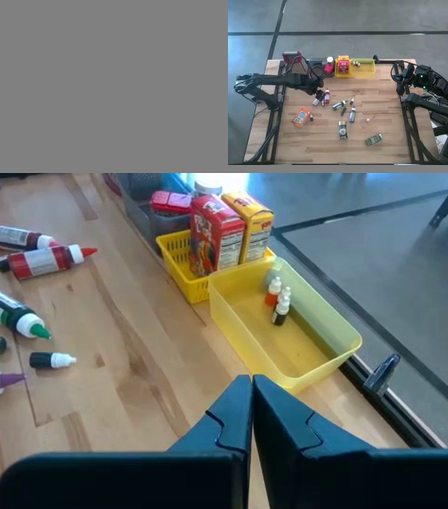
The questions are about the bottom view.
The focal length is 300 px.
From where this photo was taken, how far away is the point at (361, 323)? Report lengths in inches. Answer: Around 65.8 in.
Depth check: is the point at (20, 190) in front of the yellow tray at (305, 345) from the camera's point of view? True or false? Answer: False.
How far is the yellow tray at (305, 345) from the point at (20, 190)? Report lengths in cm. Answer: About 61.9 cm, straight-line.
